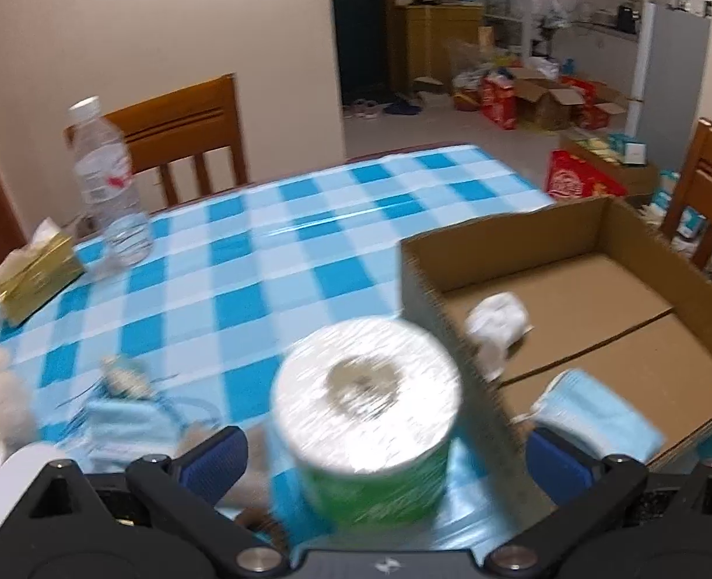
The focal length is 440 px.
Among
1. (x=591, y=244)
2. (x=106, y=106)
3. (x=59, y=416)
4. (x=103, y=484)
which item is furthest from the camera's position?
(x=106, y=106)

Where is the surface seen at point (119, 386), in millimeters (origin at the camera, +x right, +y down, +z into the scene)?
(-204, 78, 325)

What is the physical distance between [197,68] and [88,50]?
557mm

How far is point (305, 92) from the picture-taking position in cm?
199.5

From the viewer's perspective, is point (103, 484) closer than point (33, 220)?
Yes

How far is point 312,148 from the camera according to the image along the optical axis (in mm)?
2186

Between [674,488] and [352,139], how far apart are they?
301.0cm

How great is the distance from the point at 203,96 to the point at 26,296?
1.854 feet

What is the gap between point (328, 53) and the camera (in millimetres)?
1908

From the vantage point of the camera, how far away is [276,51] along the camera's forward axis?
1.826m

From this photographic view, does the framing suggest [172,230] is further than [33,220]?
No

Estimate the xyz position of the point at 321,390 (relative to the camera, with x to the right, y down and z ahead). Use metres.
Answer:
(-0.019, 0.052, 0.223)

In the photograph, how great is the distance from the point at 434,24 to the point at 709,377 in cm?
378.9

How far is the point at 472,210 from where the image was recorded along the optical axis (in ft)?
1.775

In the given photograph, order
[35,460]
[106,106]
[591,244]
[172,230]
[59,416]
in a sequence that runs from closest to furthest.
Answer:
[35,460], [59,416], [591,244], [172,230], [106,106]

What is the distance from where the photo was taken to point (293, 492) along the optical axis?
277 millimetres

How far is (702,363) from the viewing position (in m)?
0.298

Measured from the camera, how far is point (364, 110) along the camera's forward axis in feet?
10.929

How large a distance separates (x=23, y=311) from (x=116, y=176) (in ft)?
0.732

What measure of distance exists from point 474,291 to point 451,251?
0.052 m

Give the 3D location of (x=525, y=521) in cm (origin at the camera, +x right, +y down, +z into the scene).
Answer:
(10.2, 14.0, 22.3)

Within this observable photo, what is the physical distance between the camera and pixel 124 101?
170.5cm

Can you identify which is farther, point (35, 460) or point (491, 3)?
point (491, 3)
